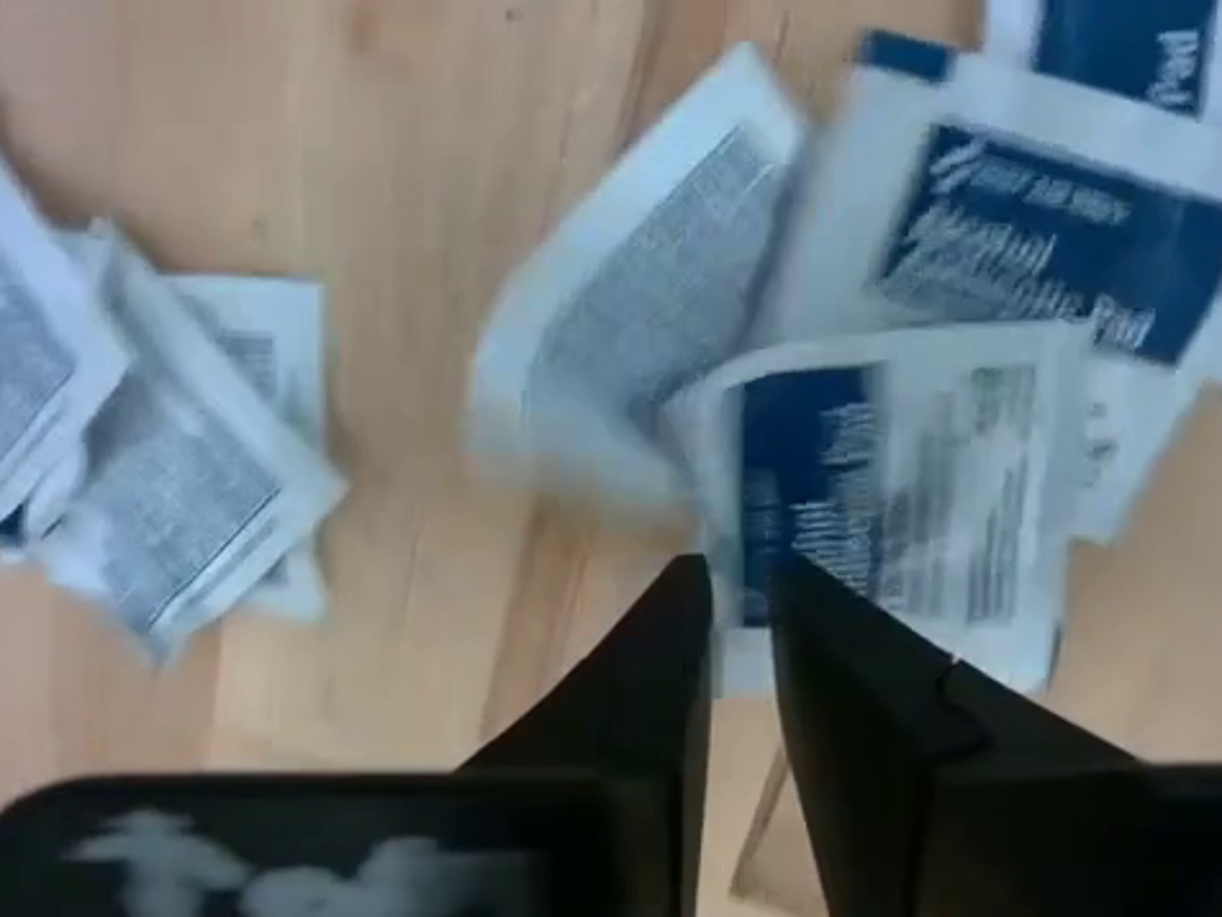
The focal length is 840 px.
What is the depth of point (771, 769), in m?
0.12
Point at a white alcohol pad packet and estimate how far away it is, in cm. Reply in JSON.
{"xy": [1017, 196], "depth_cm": 9.7}
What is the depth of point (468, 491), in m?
0.12
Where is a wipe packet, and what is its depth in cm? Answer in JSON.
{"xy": [879, 448], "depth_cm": 10.4}
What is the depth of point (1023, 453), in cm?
10.3
